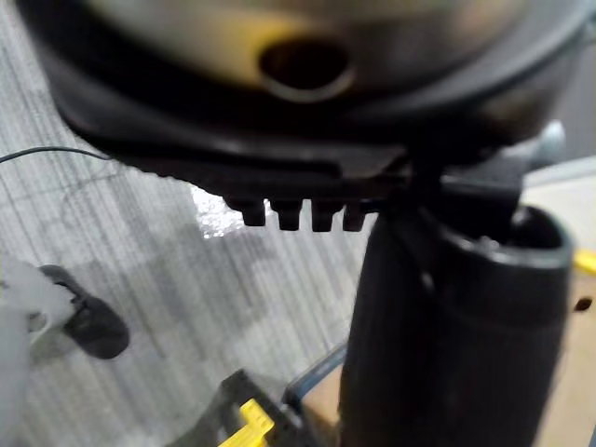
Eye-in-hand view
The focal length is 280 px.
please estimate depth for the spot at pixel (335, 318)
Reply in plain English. 75.5 centimetres.
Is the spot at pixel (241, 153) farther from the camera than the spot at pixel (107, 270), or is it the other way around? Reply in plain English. That's the spot at pixel (107, 270).
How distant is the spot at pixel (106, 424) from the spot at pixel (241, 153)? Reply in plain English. About 69.2 centimetres, straight-line.
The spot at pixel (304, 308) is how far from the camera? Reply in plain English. Depth: 70.5 centimetres.
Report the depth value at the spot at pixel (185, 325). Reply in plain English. Maybe 57.7 centimetres.
